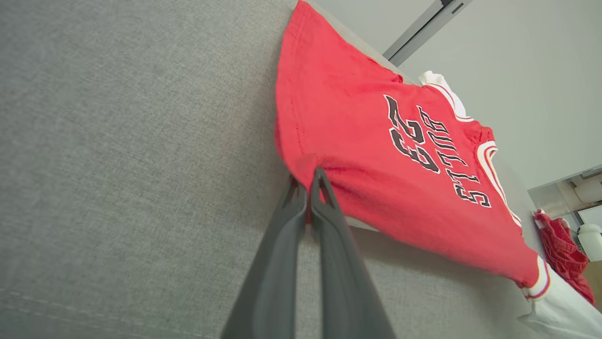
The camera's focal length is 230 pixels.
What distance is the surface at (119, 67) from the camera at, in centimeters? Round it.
15 centimeters

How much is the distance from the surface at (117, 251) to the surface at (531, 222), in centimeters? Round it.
67 centimeters

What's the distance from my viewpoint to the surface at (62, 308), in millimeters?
110 millimeters

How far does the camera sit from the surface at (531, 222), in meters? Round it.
0.45 meters

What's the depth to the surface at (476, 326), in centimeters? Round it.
24 centimeters

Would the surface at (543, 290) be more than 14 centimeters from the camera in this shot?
yes

